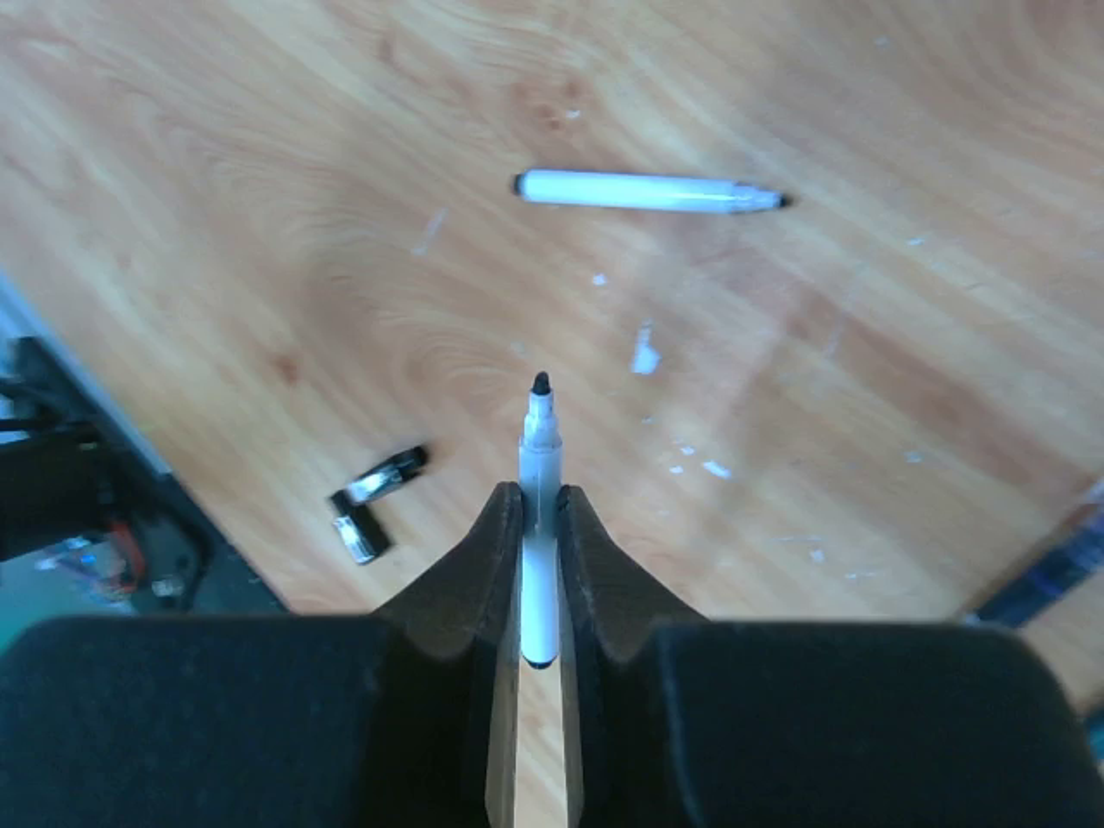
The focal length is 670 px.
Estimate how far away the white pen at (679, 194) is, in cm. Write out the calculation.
Real span ≈ 8.2 cm
Edge pixels: (514, 184), (786, 201)
Apparent span = √((786 - 514)² + (201 - 184)²) = 273 px
Depth = focal length × real span / apparent span = 670 × 8.2 / 273 = 20.1 cm
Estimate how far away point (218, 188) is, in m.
0.30
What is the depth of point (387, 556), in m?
0.29
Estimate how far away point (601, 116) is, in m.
0.20
